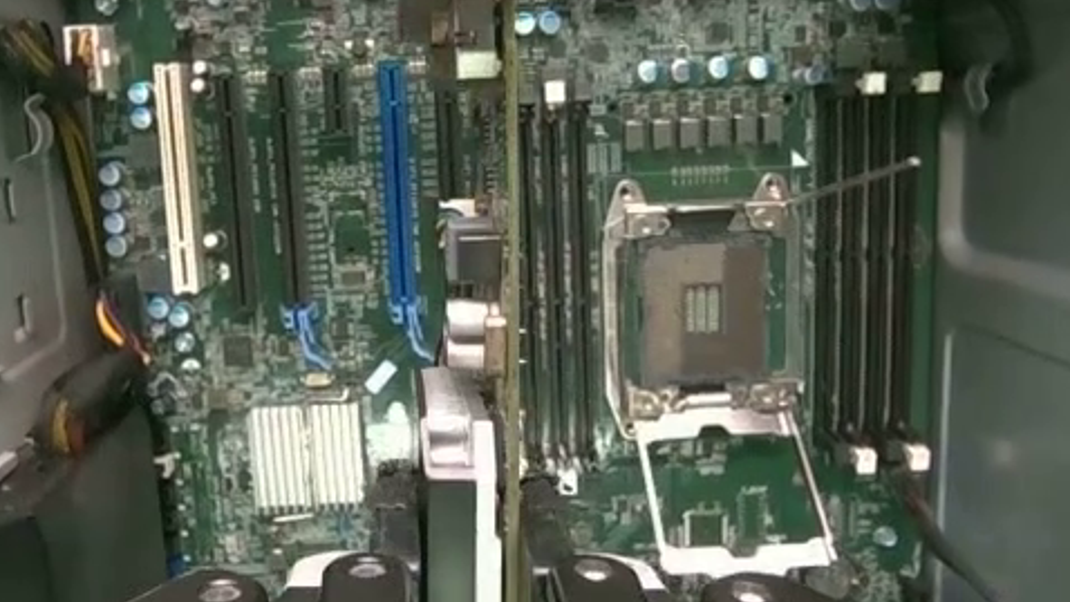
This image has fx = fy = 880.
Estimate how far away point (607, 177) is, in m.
0.337
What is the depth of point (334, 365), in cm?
34.7
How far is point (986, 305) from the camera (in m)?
0.314
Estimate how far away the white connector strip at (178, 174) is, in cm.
32.5
